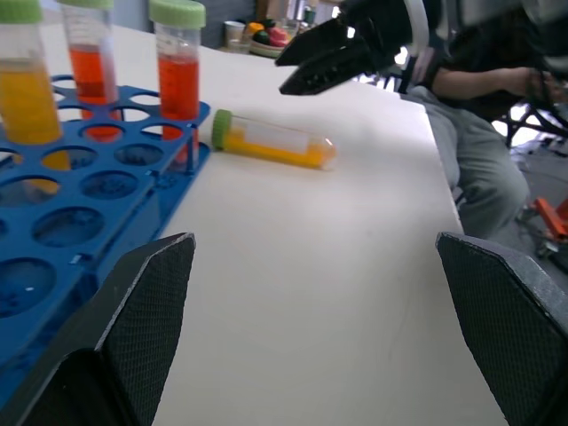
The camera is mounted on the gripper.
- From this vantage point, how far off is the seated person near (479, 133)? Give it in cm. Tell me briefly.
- Approximately 102.9 cm.
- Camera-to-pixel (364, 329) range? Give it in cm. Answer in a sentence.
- Pixel (364, 329) sits about 19.1 cm away.
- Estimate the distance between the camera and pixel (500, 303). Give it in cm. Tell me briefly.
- About 7.1 cm from the camera.
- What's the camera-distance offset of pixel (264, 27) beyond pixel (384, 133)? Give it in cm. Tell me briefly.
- Estimated 67.5 cm.
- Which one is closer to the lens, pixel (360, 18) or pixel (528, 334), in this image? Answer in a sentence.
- It looks like pixel (528, 334) is nearer.
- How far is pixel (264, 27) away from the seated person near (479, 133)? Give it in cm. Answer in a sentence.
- It's about 73.8 cm.
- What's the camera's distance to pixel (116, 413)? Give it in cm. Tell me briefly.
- Close to 6.0 cm.
